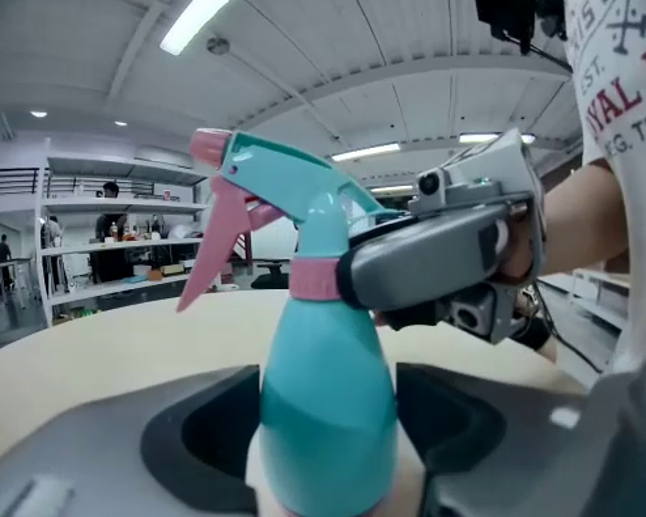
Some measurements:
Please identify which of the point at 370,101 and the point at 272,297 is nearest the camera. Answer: The point at 272,297
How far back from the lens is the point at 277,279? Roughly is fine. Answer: 194 cm
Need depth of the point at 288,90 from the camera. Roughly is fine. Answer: 194 cm
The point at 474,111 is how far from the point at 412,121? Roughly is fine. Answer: 97 cm
